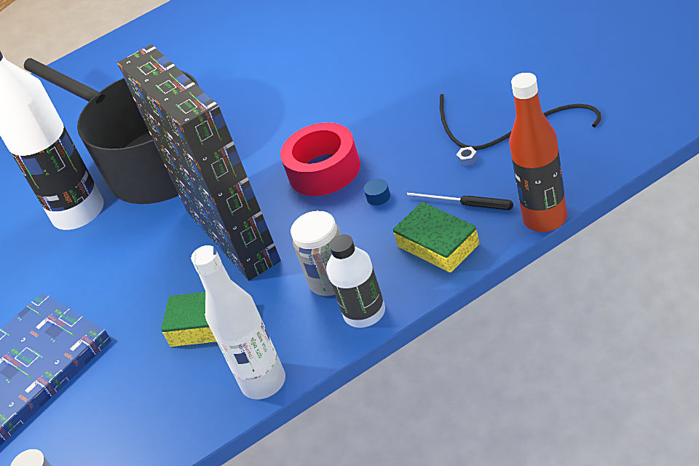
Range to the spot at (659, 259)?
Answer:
roughly 2.58 m
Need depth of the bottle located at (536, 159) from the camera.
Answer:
roughly 1.35 m
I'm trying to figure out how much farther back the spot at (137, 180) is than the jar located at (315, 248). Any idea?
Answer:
roughly 0.26 m
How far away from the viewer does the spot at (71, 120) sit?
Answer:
roughly 1.90 m
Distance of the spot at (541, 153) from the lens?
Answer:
roughly 1.34 m
